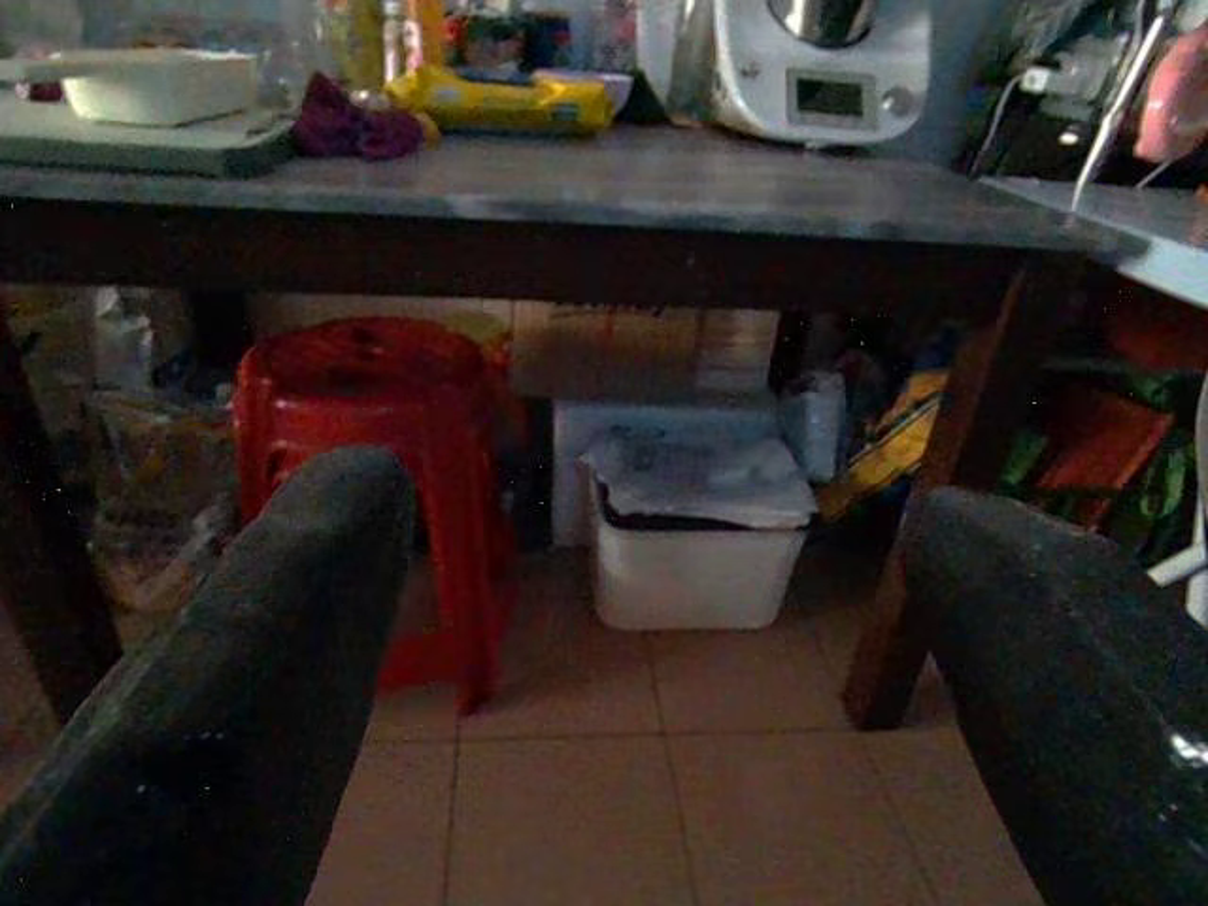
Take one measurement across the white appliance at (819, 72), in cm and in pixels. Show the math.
Real size: about 26.5 cm
Opposite edges: (716, 72), (929, 72)
Size in pixels = 929 - 716 = 213 px
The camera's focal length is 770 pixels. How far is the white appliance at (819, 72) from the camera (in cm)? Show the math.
Depth = focal length * real size / size in pixels = 770 * 26.5 / 213 = 95.8 cm
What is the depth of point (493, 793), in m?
0.940
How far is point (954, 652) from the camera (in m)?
0.088
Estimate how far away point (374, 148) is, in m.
0.706
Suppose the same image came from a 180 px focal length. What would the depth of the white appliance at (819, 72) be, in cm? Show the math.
Depth = focal length * real size / size in pixels = 180 * 26.5 / 213 = 22.4 cm
